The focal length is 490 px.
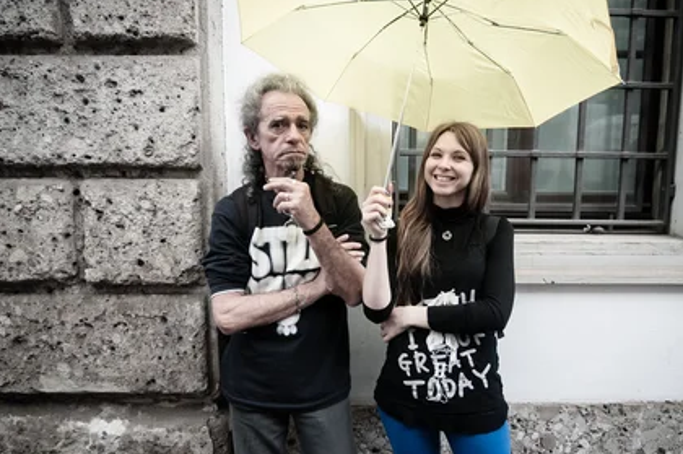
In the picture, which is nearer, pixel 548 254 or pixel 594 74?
pixel 594 74

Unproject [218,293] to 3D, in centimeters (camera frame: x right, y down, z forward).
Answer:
(-42, 23, 174)

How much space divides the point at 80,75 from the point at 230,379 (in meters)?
1.37

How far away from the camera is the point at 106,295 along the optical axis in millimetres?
2203

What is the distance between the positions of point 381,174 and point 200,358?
1.16 meters

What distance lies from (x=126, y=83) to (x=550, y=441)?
8.67ft

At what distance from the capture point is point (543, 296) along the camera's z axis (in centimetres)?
246

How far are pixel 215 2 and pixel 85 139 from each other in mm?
825

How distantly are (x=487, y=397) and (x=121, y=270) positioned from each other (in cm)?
156

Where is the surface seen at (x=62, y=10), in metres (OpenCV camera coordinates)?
(-1.13, -0.88, 2.07)

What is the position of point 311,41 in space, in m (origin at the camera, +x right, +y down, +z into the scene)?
(-0.10, -0.61, 1.60)

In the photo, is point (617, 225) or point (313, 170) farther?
point (617, 225)

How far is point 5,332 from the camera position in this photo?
2.24m

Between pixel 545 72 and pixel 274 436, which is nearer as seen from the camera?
pixel 545 72

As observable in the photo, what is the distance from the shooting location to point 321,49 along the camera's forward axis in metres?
1.61

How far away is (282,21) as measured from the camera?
1578 millimetres

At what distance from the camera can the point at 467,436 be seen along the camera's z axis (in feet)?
5.49

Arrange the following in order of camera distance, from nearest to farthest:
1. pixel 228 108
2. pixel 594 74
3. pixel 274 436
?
pixel 594 74, pixel 274 436, pixel 228 108

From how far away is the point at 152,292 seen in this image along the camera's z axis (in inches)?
86.9

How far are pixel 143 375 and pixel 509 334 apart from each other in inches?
68.6

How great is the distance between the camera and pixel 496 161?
2718mm

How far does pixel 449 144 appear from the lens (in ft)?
5.60

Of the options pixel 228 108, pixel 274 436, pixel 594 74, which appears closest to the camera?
pixel 594 74
